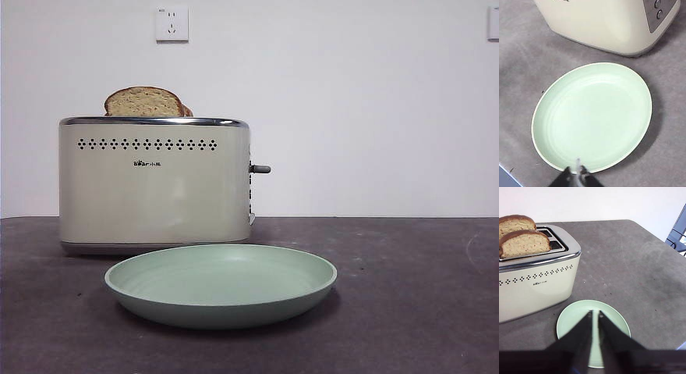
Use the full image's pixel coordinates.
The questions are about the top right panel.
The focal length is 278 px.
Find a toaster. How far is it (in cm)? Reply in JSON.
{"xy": [608, 9], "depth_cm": 39.8}
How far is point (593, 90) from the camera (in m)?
0.481
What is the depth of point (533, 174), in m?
0.451
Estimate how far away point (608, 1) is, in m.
0.384
